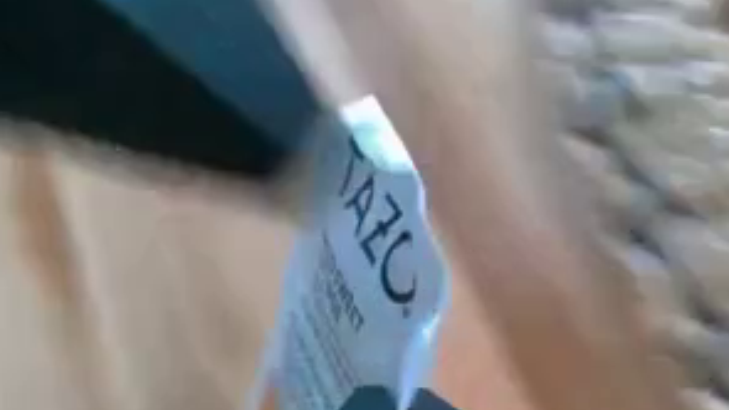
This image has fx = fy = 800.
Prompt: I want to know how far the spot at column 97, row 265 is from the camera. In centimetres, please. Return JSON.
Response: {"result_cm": 20.5}

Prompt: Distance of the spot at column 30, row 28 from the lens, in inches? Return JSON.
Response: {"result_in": 3.3}

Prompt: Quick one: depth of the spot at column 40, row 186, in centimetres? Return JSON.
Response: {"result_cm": 22.5}

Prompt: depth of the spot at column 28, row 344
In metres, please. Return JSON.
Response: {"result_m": 0.204}

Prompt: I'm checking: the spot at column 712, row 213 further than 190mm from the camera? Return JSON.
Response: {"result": false}

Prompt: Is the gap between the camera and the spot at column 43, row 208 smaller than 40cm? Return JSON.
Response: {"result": true}

